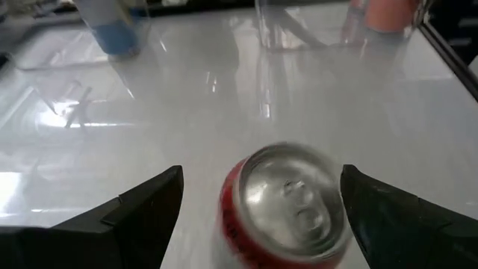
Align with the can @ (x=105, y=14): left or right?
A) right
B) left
B) left
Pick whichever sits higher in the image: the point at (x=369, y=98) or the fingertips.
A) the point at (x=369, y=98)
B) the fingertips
A) the point at (x=369, y=98)
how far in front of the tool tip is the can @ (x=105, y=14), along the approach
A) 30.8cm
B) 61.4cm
A) 30.8cm
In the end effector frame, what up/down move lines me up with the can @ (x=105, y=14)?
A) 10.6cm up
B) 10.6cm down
A) 10.6cm up
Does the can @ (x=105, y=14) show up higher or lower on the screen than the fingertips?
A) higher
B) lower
A) higher
